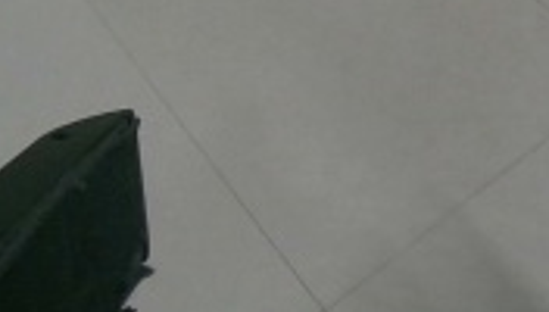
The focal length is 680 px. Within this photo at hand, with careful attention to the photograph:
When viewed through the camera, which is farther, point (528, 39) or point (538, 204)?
point (528, 39)

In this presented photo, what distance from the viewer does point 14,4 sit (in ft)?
0.586

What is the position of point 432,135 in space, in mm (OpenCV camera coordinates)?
(36, -5, 153)

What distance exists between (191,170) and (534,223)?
76mm

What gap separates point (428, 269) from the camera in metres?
0.139

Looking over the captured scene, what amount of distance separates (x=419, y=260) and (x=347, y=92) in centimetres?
4.4

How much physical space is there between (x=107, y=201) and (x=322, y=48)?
9.7 cm

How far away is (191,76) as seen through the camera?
0.165m

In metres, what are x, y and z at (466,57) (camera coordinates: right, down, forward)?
(0.048, -0.024, 0.162)

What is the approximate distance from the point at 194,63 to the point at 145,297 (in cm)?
5.7

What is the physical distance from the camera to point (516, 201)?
0.473 feet

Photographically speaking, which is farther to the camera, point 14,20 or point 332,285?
point 14,20

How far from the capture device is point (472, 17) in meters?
0.168

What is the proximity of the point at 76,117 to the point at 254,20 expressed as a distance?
0.048 m

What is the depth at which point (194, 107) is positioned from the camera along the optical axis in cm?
16.1

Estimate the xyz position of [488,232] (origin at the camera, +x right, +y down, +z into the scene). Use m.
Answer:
(0.046, 0.016, 0.142)

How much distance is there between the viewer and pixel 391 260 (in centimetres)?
14.1

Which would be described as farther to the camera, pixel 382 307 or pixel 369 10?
pixel 369 10

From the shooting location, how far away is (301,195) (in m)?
0.149

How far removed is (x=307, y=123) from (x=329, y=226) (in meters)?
0.026

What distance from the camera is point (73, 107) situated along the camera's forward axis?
16.4 centimetres
